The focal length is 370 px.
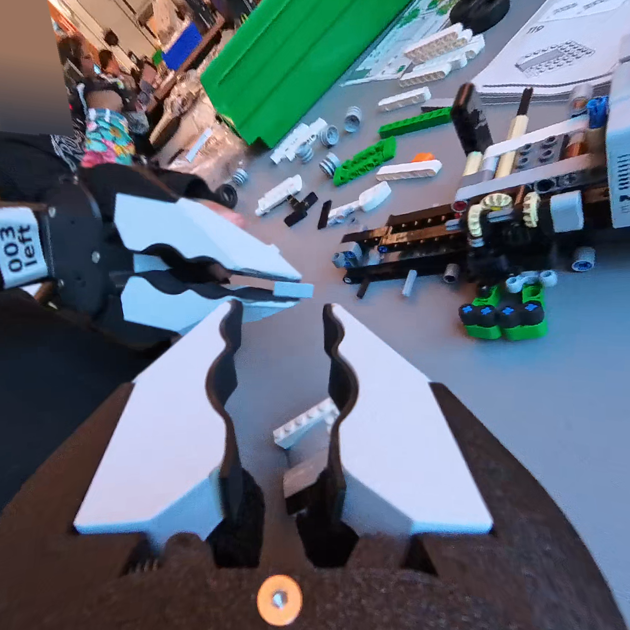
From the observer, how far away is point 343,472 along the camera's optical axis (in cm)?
7.0

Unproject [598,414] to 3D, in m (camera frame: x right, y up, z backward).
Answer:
(0.102, -0.037, -0.140)

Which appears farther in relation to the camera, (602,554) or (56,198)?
(56,198)

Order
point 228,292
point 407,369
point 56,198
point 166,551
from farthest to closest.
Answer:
point 56,198 > point 228,292 > point 407,369 > point 166,551

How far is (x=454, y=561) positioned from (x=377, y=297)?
0.633 feet

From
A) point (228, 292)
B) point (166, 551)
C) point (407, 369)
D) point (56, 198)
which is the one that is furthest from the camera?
point (56, 198)

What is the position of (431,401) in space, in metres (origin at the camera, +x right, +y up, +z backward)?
(0.027, -0.021, -0.089)

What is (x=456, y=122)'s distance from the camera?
18.0cm

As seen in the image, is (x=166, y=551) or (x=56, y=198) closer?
(x=166, y=551)

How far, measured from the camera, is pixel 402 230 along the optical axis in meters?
0.23

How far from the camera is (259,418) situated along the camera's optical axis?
0.24 metres

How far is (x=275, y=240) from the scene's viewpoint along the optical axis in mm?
373

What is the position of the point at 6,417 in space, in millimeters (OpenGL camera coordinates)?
(-176, -59, -192)

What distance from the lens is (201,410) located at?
0.268ft

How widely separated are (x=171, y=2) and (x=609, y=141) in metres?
3.45

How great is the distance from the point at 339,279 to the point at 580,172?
0.501 feet

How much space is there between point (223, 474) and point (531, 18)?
39.6cm

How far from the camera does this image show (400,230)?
236 millimetres

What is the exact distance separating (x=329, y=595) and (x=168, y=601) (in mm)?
22

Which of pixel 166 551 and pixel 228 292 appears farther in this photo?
pixel 228 292

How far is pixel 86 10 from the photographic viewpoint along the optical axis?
4.76 metres

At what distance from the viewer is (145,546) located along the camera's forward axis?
0.06 metres

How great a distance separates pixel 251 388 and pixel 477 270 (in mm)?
168
